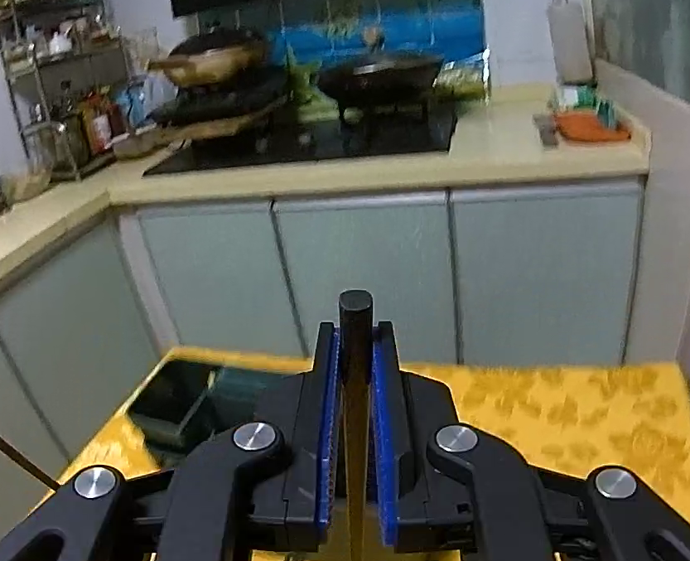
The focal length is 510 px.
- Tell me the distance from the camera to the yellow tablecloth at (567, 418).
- 0.479 meters
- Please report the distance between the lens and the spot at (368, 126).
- 1.216 meters
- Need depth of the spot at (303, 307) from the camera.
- 1.172 meters
